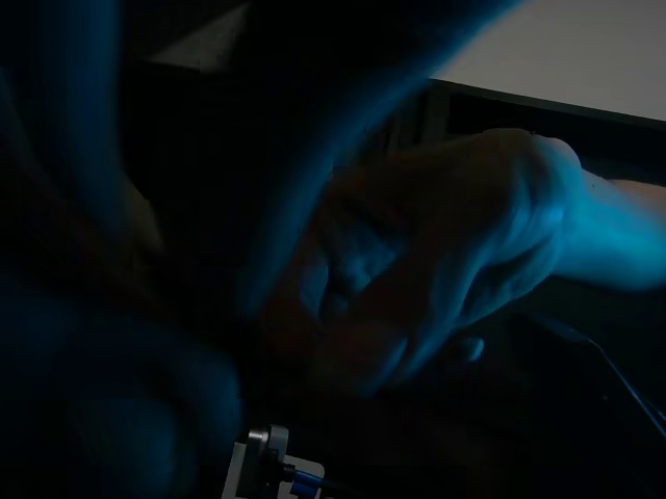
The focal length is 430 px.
1. Camera distance of the spot at pixel (529,285) (inches)? No need to be exact. Answer in a sentence.
The distance between the lens and the spot at pixel (529,285) is 6 in.
2. Camera distance of the spot at pixel (609,274) (inches)? No need to be exact. Answer in a sentence.
The distance between the lens and the spot at pixel (609,274) is 8 in.
3. Camera distance of the spot at pixel (577,262) (inches)? No need to be exact. Answer in a sentence.
The distance between the lens and the spot at pixel (577,262) is 7 in.
